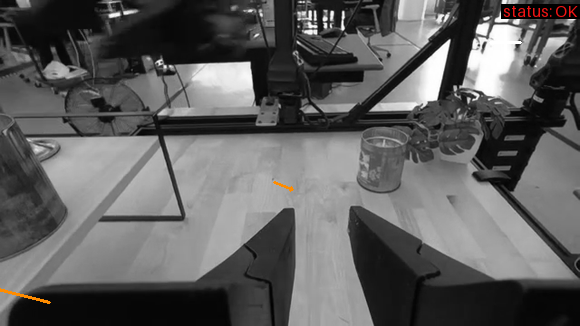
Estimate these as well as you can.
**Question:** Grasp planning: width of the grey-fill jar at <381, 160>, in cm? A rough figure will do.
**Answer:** About 7 cm

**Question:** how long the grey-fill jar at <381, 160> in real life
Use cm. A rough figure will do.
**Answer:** About 11 cm

